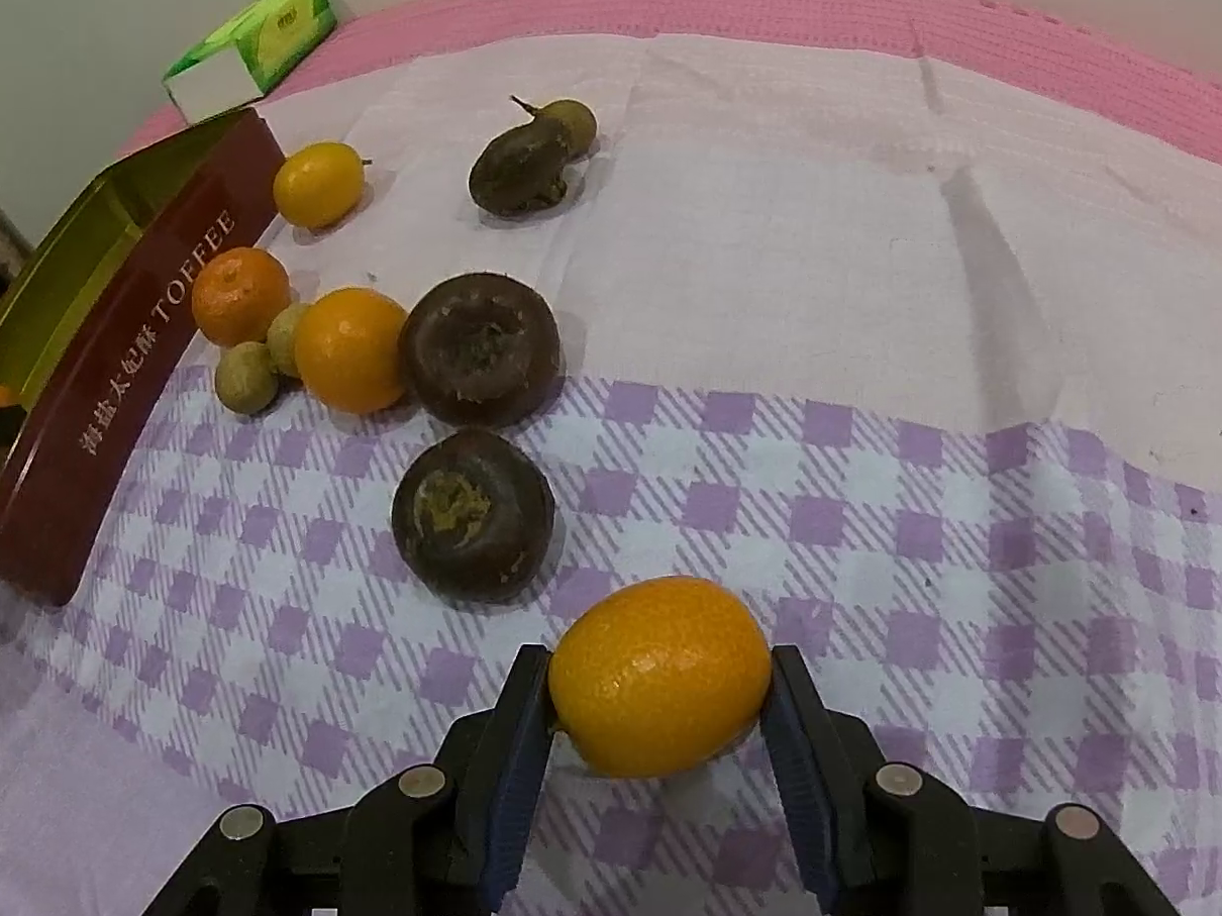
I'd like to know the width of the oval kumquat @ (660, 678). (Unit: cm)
Somewhere near 3.6 cm.

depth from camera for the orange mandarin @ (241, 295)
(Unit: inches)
The orange mandarin @ (241, 295) sits about 6.6 in away.

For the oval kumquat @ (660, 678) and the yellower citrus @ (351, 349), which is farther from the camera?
I'd go with the yellower citrus.

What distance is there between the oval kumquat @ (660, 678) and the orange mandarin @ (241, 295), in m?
0.188 m or so.

